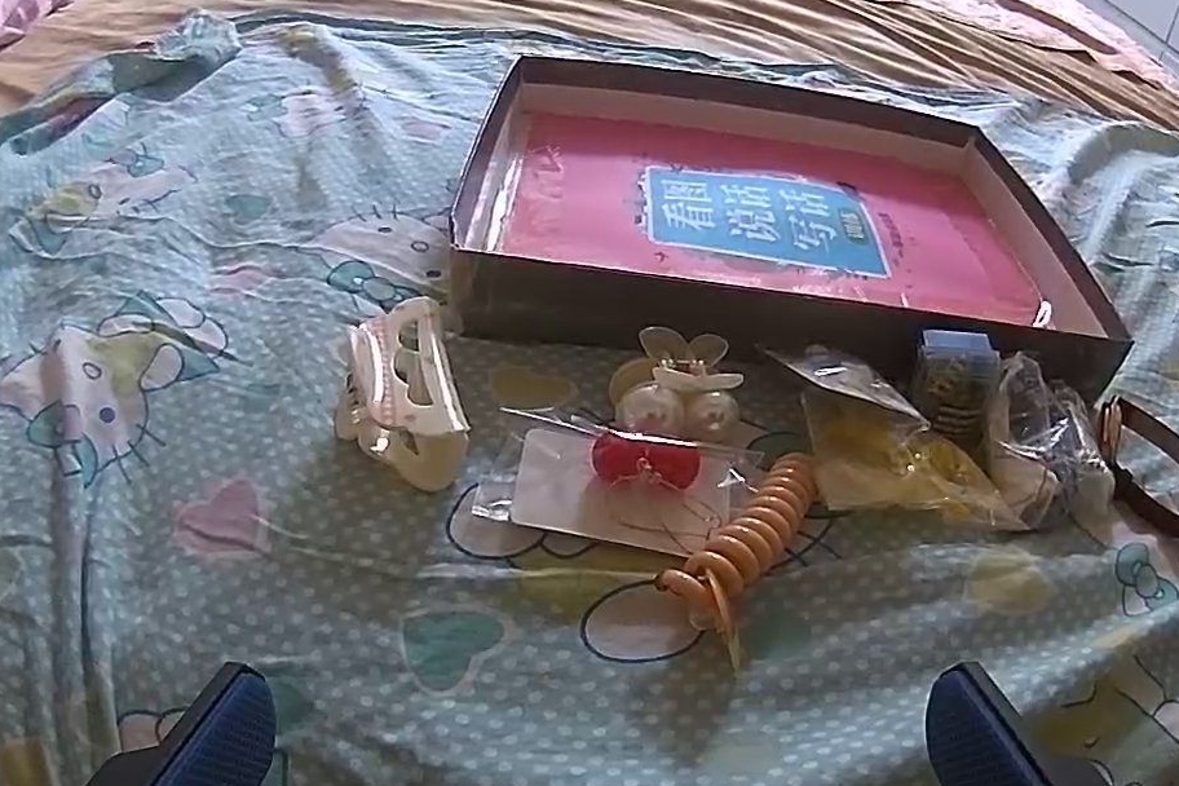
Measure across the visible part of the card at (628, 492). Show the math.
Real size ≈ 6.9 cm
Opposite edges: (516, 476), (728, 508)
Apparent size = √((728 - 516)² + (508 - 476)²) = 214 px
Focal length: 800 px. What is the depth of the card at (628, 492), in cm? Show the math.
Depth = focal length × real size / apparent size = 800 × 6.9 / 214 = 25.8 cm
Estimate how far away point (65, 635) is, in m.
0.210
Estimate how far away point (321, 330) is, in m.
0.300
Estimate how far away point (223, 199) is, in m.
0.382
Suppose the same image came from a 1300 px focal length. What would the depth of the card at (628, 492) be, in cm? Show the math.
Depth = focal length × real size / apparent size = 1300 × 6.9 / 214 = 41.9 cm
